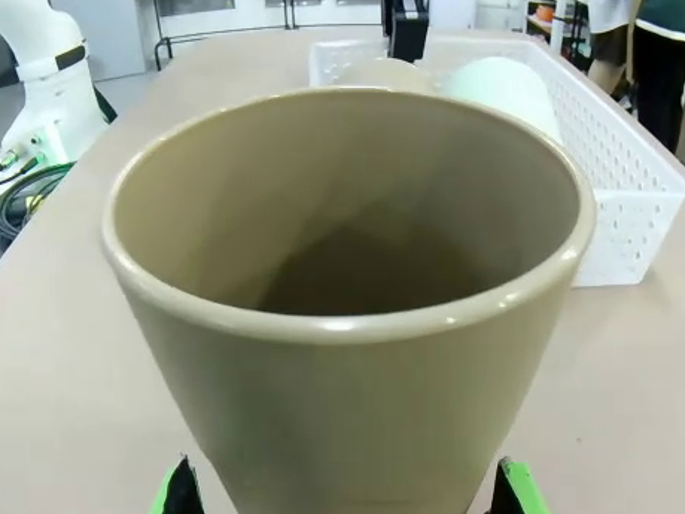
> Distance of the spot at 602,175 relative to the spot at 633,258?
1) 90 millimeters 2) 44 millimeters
1) 90 millimeters
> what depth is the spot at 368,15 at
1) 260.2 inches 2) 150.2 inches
2) 150.2 inches
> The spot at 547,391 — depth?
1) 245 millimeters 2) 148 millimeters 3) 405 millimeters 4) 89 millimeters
1) 245 millimeters
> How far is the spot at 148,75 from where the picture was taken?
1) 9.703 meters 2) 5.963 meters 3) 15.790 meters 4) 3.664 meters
4) 3.664 meters
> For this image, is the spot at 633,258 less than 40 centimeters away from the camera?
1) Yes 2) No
1) Yes
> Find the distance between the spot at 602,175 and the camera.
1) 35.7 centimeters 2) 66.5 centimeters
1) 35.7 centimeters
